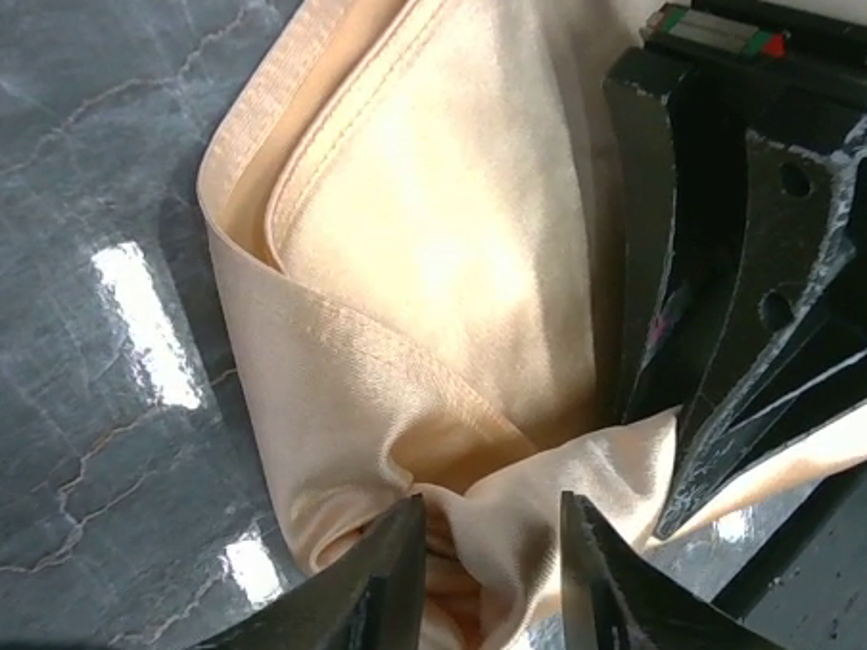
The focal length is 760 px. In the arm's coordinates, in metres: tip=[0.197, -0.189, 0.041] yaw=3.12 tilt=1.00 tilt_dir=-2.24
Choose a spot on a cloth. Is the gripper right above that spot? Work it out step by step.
Cloth: pixel (409, 198)
Spot straight below the gripper: (466, 507)
Error right in the image ≈ 0.005 m, after correcting for the viewing angle (in raw pixels, the point is left of the landing spot)
Error up in the image ≈ 0.064 m
Image right, in the arm's axes = (cos(yaw), sin(yaw)) = (cos(3.12), sin(3.12)) = (-1.000, 0.022)
Image up, in the arm's axes = (-sin(yaw), cos(yaw)) = (-0.022, -1.000)
Move = error right * image right + error up * image up = 0.005 * (-1.000, 0.022) + 0.064 * (-0.022, -1.000) = (-0.006, -0.064) m
Target = tip + move = (0.197, -0.189) + (-0.006, -0.064) = (0.191, -0.253) m
Distance to move = sqrt((-0.006)^2 + (-0.064)^2) = 0.064 m
Lined up (within 0.02 m)? 0.064 >= 0.02, so no
